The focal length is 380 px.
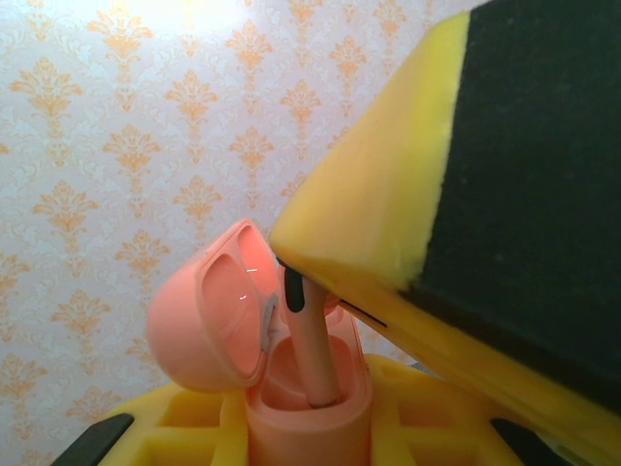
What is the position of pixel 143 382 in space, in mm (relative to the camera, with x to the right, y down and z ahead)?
(-211, 192, 491)

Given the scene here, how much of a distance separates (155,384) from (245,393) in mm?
501

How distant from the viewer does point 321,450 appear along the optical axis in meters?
0.06

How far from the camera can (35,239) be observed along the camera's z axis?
403mm

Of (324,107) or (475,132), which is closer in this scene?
(475,132)

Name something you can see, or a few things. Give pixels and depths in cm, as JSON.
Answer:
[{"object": "pink earbud", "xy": [313, 353], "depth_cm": 6.4}, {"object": "salmon pink charging case", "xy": [205, 321], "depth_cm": 5.5}]

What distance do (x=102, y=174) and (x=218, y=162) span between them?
13.2 cm

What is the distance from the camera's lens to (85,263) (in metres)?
0.43

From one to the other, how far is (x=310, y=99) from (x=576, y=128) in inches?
20.27

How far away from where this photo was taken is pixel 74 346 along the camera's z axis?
0.44 m

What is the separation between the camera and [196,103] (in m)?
0.45

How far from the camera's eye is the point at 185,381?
0.201ft

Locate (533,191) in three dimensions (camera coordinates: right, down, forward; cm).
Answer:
(1.7, -0.3, 2.8)

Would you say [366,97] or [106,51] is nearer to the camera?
[106,51]

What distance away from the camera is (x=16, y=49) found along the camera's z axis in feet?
1.19

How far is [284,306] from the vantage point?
0.06 meters

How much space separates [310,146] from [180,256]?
0.23 metres

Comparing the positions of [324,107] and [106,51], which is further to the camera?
[324,107]
